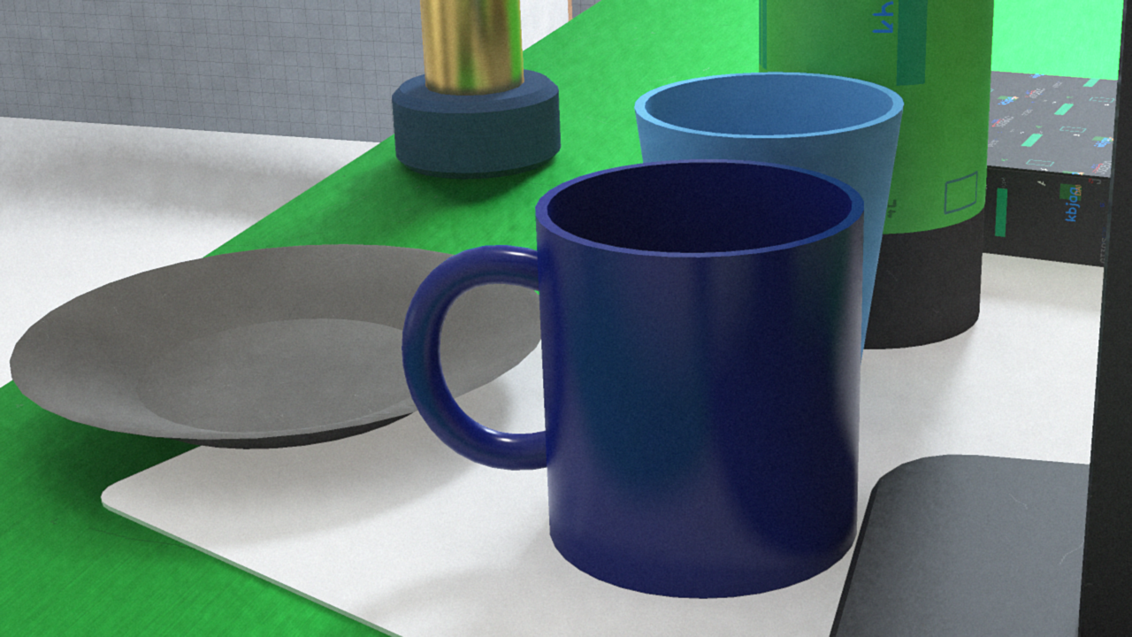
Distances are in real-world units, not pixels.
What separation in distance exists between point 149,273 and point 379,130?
9.837 ft

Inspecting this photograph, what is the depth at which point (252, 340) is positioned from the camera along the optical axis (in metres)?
0.614

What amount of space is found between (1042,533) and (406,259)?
273mm

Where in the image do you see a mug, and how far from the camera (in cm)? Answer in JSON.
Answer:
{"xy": [679, 372], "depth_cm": 42.7}

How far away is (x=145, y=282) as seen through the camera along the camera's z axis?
633 millimetres

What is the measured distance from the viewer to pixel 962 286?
0.600 metres

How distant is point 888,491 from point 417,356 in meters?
0.129

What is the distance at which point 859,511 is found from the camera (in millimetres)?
488

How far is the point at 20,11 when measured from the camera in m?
3.821

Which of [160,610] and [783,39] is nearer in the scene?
[160,610]

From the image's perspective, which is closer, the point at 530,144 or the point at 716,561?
the point at 716,561

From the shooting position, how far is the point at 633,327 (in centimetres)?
42.7

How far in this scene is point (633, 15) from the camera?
113.4cm

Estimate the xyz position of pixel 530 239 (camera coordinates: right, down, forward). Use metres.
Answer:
(-0.014, -0.032, 0.723)

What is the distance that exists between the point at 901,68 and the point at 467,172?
28.1 cm

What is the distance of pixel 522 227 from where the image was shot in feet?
2.419

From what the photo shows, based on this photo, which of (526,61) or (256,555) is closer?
(256,555)

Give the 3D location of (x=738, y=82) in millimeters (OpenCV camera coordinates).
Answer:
(55, -75, 572)
